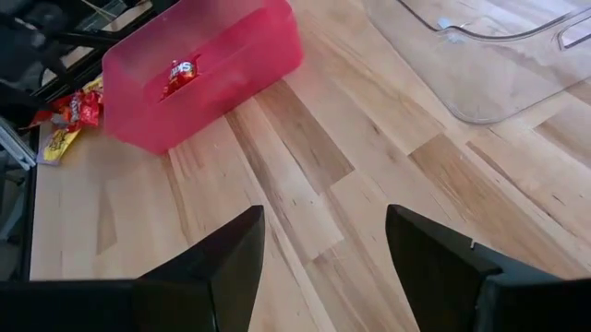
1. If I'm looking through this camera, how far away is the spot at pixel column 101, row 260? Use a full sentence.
The spot at pixel column 101, row 260 lies at roughly 345 mm from the camera.
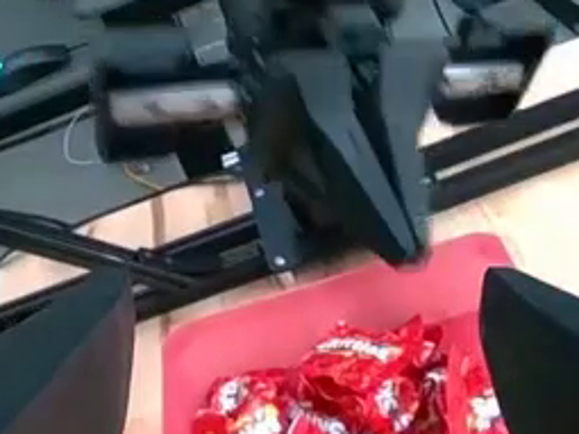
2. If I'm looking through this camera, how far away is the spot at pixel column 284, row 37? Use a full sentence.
The spot at pixel column 284, row 37 lies at roughly 269 mm from the camera.
